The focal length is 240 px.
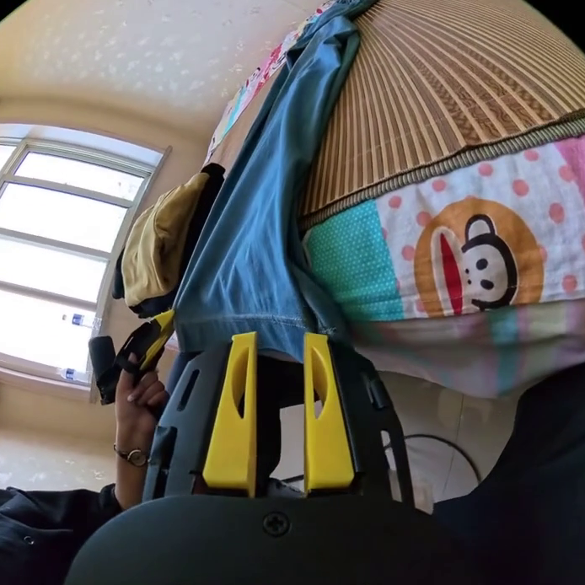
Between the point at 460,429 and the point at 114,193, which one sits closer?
the point at 460,429

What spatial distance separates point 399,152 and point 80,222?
203.5 centimetres

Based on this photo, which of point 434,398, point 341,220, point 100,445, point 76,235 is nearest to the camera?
point 341,220

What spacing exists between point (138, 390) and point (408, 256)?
12.44 inches

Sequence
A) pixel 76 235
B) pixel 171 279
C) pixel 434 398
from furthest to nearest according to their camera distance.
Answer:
pixel 76 235
pixel 434 398
pixel 171 279

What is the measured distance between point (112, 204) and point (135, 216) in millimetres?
345

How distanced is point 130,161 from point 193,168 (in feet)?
1.82

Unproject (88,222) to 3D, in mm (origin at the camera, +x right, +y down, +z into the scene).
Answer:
(-1465, -598, 1343)

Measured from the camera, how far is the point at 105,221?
1425mm

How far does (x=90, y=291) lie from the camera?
127.5 centimetres

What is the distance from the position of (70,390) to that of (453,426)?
1875 millimetres

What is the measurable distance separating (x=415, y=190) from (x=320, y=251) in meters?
0.08

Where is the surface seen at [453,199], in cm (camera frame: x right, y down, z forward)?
(8.5, -5.3, 10.7)

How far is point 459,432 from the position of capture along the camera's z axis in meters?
0.51

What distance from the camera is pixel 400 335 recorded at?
0.514 ft

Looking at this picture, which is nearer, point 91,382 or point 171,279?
point 171,279

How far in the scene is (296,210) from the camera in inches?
7.63

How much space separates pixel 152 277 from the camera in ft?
1.48

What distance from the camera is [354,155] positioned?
17.4cm

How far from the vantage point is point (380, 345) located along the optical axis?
177mm

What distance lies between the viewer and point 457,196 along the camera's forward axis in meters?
0.11

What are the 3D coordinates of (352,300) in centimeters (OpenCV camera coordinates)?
(4.2, 0.5, 16.3)

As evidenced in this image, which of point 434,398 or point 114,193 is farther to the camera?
point 114,193
